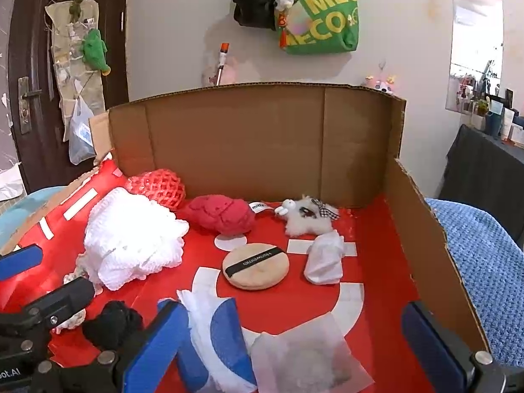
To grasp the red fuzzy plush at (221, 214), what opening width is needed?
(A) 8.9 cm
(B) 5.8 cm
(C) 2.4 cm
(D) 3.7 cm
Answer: (D)
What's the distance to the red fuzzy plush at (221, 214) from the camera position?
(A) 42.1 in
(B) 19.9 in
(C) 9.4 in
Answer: (C)
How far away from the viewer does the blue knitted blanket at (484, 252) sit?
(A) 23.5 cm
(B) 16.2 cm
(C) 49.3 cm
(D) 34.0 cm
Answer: (A)
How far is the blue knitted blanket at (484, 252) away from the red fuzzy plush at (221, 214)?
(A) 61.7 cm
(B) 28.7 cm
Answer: (B)
